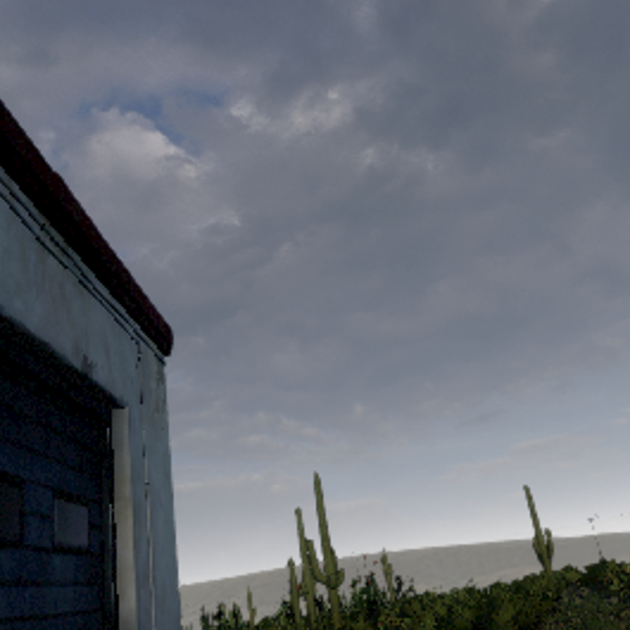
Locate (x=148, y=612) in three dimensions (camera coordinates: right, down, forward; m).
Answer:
(-1.19, 2.04, 5.64)

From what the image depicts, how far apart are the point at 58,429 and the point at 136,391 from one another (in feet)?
4.50

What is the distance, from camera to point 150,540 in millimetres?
5878

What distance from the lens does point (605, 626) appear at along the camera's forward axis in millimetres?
26766

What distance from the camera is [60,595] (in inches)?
177

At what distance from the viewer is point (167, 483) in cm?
676

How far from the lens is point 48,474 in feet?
14.8

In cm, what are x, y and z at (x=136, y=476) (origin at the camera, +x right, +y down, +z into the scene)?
(-133, 115, 578)

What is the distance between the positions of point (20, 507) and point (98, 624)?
139 cm

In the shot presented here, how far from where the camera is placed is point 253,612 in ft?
242

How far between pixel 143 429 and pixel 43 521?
5.88ft

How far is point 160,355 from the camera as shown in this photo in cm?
716

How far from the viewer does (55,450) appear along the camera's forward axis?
15.3 feet

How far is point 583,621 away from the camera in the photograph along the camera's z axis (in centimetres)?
2835

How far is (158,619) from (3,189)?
11.6 ft

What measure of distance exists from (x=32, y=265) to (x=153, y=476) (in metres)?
2.65

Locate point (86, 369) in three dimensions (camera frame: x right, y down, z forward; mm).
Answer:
(-1470, 317, 4895)
